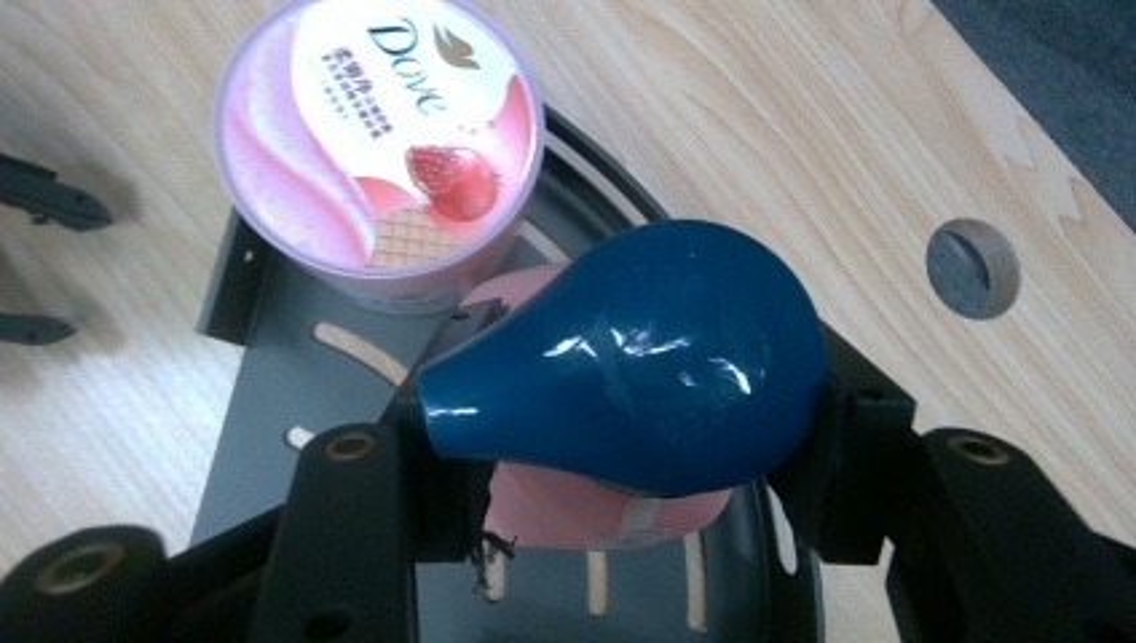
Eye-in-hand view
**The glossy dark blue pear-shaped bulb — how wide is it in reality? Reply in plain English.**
About 3.5 centimetres across.

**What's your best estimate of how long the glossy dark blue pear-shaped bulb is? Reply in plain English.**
I'd guess 5.3 centimetres.

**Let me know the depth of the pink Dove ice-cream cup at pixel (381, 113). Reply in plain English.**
I'd say 17.1 centimetres.

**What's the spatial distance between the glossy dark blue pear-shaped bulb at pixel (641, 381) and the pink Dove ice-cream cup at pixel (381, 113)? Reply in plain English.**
roughly 13.6 centimetres

